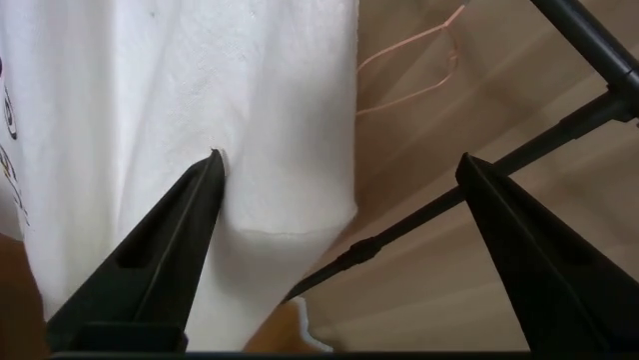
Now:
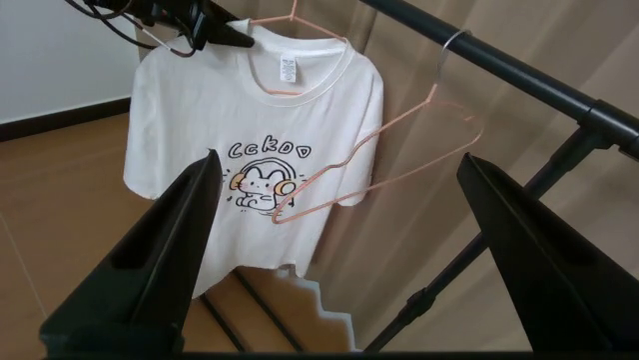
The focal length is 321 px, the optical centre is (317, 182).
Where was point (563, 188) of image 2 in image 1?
[526, 177]
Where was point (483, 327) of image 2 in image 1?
[405, 292]
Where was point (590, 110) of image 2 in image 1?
[629, 73]
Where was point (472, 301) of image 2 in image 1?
[403, 266]
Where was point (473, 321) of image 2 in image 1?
[397, 284]
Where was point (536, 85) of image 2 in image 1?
[579, 33]
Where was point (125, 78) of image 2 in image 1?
out of view
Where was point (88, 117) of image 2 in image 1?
out of view
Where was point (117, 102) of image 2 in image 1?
out of view
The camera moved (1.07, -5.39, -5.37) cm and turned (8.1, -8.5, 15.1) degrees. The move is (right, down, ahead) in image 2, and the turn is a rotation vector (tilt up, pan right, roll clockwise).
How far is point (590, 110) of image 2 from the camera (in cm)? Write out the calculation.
Match in image 1: (629, 73)
Lens distortion: too large to triangulate
Depth: about 27.7 cm
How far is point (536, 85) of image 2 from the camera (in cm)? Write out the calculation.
Match in image 1: (579, 33)
Lens distortion: too large to triangulate
Depth: about 30.2 cm
